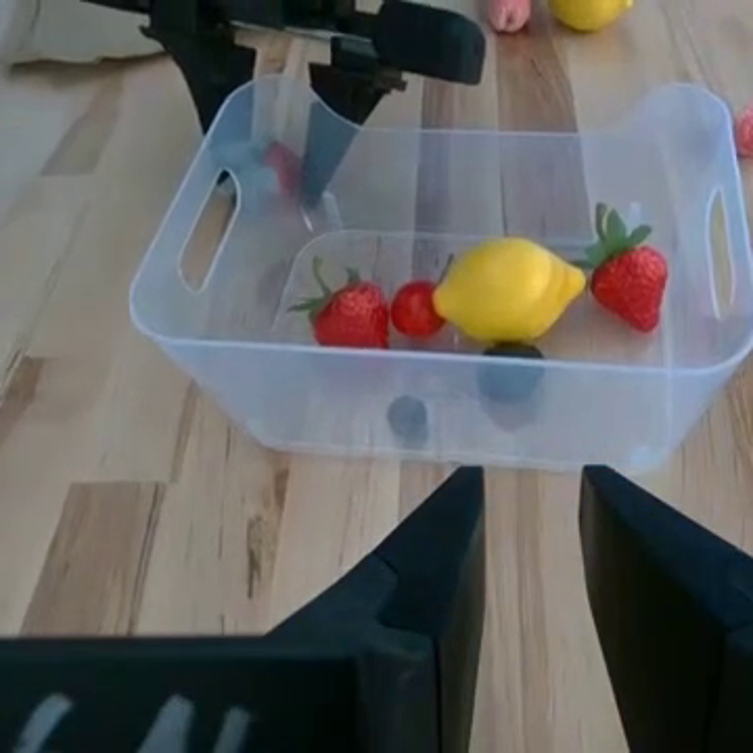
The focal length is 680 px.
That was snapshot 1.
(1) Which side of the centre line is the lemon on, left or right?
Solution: right
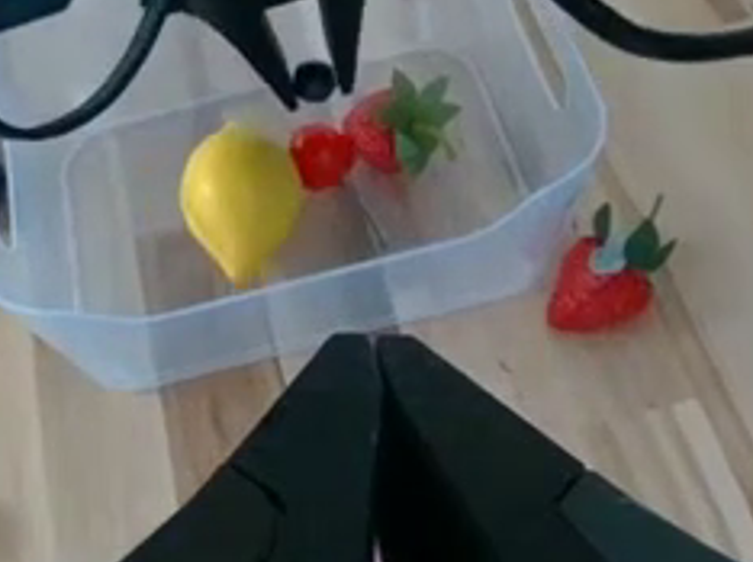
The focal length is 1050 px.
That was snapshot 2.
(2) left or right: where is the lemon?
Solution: left
